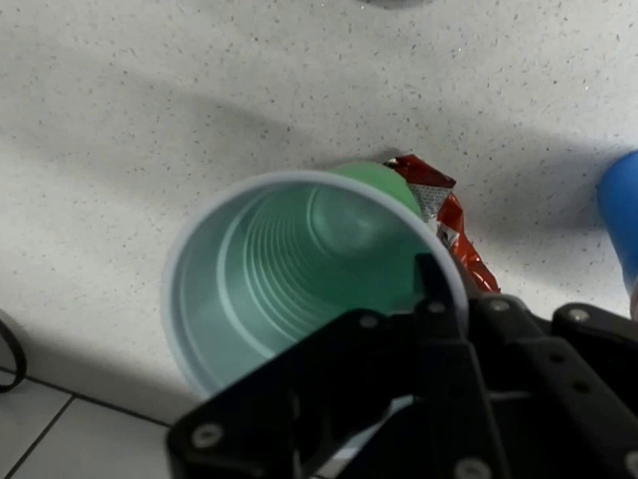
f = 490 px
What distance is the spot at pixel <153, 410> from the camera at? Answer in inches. The spot at pixel <153, 410> sits about 21 in away.
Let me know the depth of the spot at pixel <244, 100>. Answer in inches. 13 in.
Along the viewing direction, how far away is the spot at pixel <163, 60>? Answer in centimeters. It's 33 cm away.
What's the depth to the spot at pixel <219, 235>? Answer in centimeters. Looks like 18 cm.
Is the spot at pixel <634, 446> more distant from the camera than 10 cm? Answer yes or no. no
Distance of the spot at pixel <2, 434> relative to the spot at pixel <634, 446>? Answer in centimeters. Around 60 cm, point to point.
